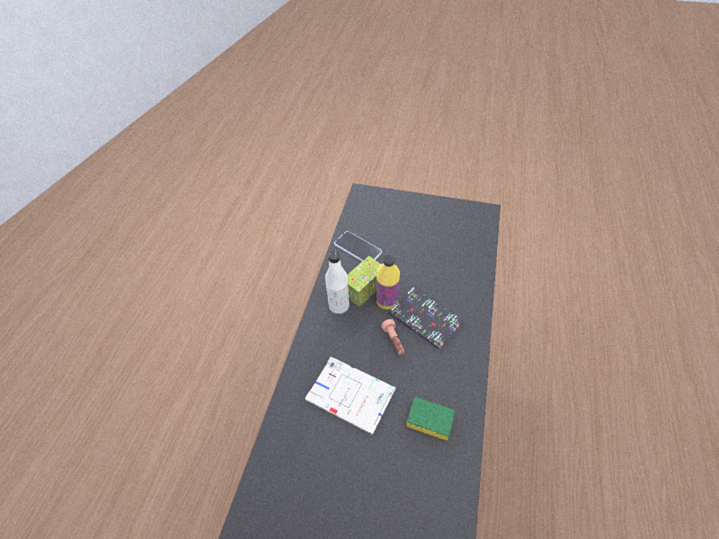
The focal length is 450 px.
**Question:** How much distance separates the camera from the bottle near (387, 283)? No need to be exact. Tell me briefly.
**Answer:** It's roughly 4 feet from the lens.

**Question:** Out of the bolt near (391, 331) and point (501, 280), which one is the farther away? Tell me briefly.
**Answer:** Point (501, 280) is further.

**Question:** Which of the two, the box near (362, 281) or point (430, 407), is further from the camera? Tell me briefly.
**Answer:** Probably the box near (362, 281).

**Question:** If I'm looking through this camera, how far away is the book near (350, 394)? No need to be exact. Tell me briefly.
**Answer:** 4 feet, roughly.

**Question:** What is the distance between the camera and point (408, 419)? No need to be exact. Tell me briefly.
**Answer:** Point (408, 419) sits about 4 feet away.

**Question:** Give the depth of point (326, 390) relative to the camera. No need to be exact. Tell me briefly.
**Answer:** That's 4 feet.

